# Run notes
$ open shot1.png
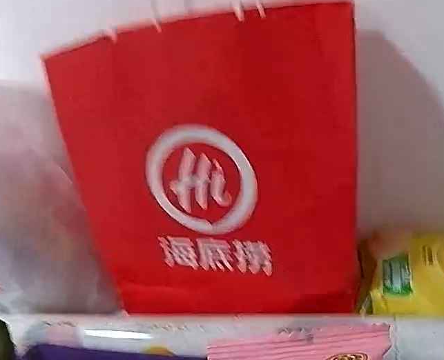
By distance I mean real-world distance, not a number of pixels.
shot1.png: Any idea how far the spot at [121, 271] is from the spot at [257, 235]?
Roughly 14.5 centimeters in a straight line.
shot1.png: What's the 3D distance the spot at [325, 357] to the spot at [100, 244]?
About 30.4 centimeters apart.
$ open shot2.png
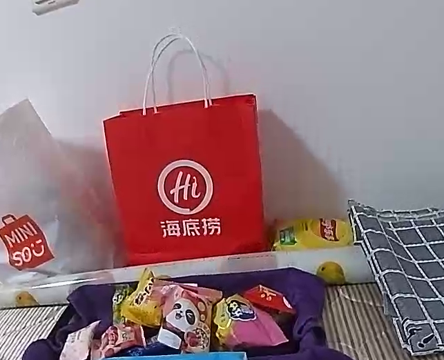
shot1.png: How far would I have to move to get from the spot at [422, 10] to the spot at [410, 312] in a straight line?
roughly 25.6 centimeters
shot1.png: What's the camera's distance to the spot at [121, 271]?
It's roughly 38.4 centimeters from the lens.
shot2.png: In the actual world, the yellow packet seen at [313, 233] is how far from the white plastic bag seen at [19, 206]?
My estimate is 48.0 centimeters.
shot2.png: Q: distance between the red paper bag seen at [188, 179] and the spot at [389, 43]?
I'd say 39.3 centimeters.
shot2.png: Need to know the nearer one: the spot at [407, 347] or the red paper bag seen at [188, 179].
The spot at [407, 347] is the nearer one.
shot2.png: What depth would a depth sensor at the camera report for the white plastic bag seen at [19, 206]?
That's 62.1 centimeters.
